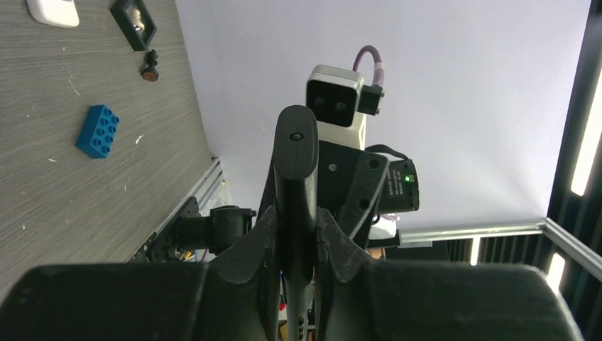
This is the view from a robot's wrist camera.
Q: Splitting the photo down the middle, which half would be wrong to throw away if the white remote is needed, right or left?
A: Left.
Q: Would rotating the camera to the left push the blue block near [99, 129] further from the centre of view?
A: No.
